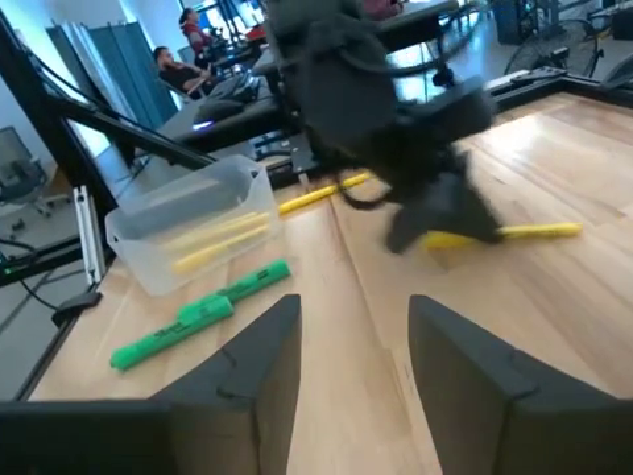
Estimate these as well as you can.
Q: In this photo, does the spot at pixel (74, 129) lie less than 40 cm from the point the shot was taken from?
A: No
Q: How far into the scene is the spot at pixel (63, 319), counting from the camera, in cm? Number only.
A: 52.0
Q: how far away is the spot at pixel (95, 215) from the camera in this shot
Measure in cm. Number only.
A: 62.9
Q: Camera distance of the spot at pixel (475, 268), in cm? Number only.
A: 35.8
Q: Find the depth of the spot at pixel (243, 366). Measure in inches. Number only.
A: 2.6
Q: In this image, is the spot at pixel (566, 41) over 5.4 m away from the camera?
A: No
